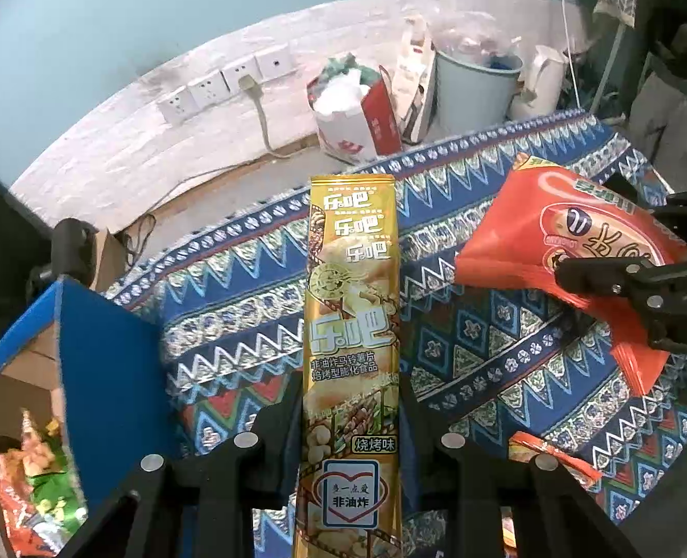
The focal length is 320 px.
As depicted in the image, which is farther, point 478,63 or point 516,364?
point 478,63

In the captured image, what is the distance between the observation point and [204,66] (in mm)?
553

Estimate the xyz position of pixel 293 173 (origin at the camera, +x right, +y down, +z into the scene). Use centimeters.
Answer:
(-13.6, -29.1, 83.0)

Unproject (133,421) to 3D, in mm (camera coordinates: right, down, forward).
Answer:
(-142, 93, 162)

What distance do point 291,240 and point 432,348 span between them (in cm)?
14.7

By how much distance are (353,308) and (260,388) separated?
0.136 metres

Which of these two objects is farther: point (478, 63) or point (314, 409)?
point (478, 63)

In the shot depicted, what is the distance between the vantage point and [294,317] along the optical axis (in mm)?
244

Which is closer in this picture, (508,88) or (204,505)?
(204,505)

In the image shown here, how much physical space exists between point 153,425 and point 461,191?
0.330 m

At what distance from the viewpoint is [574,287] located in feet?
0.420

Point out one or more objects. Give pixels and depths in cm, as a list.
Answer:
- table (256, 281): 25.7 cm
- blue-sided cardboard box (106, 374): 15.9 cm
- pale bucket (473, 90): 63.0 cm
- red-and-white bag (357, 116): 59.0 cm
- white kettle (543, 85): 72.7 cm

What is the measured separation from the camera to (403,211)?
0.277 meters

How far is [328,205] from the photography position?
14.3cm

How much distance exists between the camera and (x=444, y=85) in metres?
0.676

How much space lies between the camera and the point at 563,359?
0.686ft

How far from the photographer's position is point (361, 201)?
0.143 meters

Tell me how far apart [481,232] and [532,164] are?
0.176 ft
